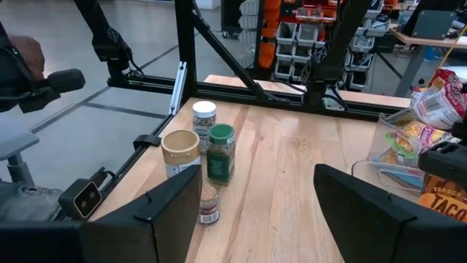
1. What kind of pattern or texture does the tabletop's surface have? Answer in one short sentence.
It has a light wood grain with plank-like strips.
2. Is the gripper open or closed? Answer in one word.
Open
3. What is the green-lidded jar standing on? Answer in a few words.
The wooden tabletop
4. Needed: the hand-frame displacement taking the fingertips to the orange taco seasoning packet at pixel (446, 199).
You'd move 233 millimetres right, 111 millimetres down and 130 millimetres forward.
